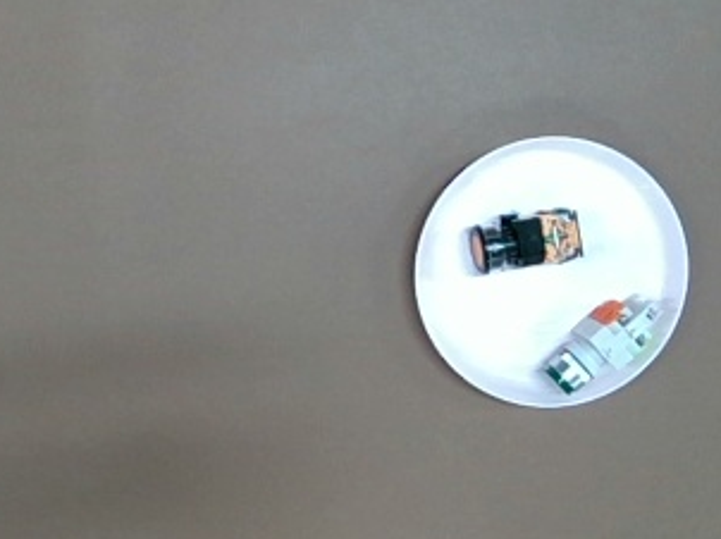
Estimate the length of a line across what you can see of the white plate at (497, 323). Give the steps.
Physical size ≈ 18.4 cm
Edges: (455, 369), (647, 176)
Apparent size = √((647 − 455)² + (369 − 176)²) = 272 px
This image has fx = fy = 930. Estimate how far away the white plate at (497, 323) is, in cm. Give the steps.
Distance = focal length × physical size / apparent size = 930 × 18.4 / 272 = 62.9 cm
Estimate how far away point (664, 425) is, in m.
0.650
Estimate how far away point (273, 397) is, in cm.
65.6
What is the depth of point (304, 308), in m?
0.650
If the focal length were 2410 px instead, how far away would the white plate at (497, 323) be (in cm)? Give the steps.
Distance = focal length × physical size / apparent size = 2410 × 18.4 / 272 = 163.0 cm
